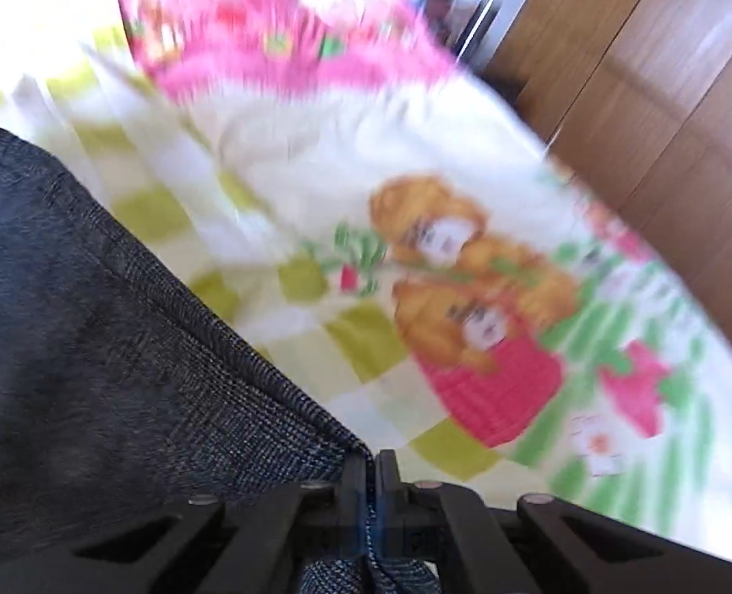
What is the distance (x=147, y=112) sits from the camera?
1.535 feet

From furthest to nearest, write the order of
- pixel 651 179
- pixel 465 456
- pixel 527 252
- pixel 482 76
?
pixel 651 179 → pixel 482 76 → pixel 527 252 → pixel 465 456

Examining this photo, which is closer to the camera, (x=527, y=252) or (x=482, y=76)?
(x=527, y=252)

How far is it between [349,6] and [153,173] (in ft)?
2.44

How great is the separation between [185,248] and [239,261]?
4.6 cm

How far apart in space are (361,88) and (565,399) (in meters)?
0.59

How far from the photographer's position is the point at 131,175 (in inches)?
16.51

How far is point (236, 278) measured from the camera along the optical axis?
39.8 cm

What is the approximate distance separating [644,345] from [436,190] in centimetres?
34.7

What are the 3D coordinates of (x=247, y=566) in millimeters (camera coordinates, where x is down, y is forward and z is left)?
(37, 62, 16)

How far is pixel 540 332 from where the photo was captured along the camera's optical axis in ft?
1.70

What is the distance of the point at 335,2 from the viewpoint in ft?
3.09

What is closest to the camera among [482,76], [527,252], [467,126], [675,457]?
[675,457]

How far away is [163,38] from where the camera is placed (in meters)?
0.60

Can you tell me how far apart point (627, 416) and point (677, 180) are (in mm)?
1609

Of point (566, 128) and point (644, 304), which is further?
point (566, 128)

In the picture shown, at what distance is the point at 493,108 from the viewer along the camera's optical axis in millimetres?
1002

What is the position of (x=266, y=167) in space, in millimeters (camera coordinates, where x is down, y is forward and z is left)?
(-139, 526, 105)

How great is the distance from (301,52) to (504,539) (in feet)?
2.75

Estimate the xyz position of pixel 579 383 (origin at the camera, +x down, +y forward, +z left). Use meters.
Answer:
(0.085, 0.480, -0.216)

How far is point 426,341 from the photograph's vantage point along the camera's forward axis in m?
0.43

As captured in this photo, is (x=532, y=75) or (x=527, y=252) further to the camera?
(x=532, y=75)

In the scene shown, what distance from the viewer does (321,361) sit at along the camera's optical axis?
37.0cm
